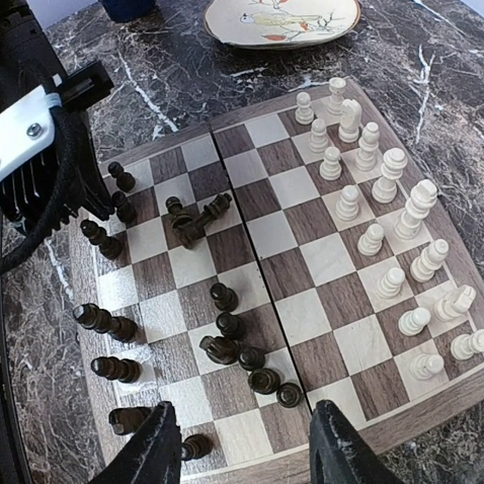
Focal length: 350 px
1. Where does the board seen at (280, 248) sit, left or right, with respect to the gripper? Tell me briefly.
Right, as far as I can tell.
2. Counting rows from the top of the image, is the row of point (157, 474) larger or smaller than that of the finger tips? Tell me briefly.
The row number is larger for point (157, 474).
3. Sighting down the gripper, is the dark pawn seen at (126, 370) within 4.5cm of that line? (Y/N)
N
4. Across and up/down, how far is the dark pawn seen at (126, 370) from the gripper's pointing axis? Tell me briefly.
The gripper should go 7.5cm left and 7.2cm down.
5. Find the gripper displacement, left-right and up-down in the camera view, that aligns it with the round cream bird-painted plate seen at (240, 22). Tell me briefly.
0.6cm left and 17.4cm up should do it.
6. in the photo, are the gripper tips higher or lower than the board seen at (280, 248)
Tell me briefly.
In the photo, the gripper tips appear lower than the board seen at (280, 248).
